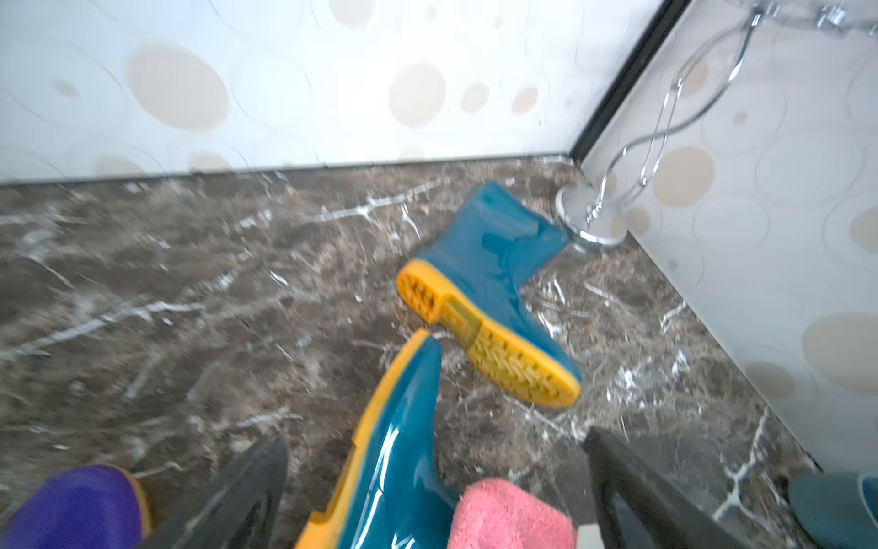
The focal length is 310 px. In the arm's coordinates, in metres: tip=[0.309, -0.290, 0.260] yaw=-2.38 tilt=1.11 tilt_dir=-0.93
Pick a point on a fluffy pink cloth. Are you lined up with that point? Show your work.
Fluffy pink cloth: pixel (501, 519)
Where the gripper would land if lowered straight down: (381, 487)
Offset right in the image: about 0.088 m
Offset up in the image: about -0.019 m
Image right, in the arm's axes = (cos(yaw), sin(yaw)) = (cos(-2.38), sin(-2.38)) = (-0.724, -0.690)
Image up, in the arm's axes = (-sin(yaw), cos(yaw)) = (0.690, -0.724)
Move = offset right * image right + offset up * image up = 0.088 * (-0.724, -0.690) + (-0.019) * (0.690, -0.724) = (-0.077, -0.047) m
New position = tip + move = (0.309, -0.290) + (-0.077, -0.047) = (0.232, -0.337) m
Length of the move = sqrt((-0.077)^2 + (-0.047)^2) = 0.090 m
Lined up (within 0.02 m)? 0.090 >= 0.02, so no
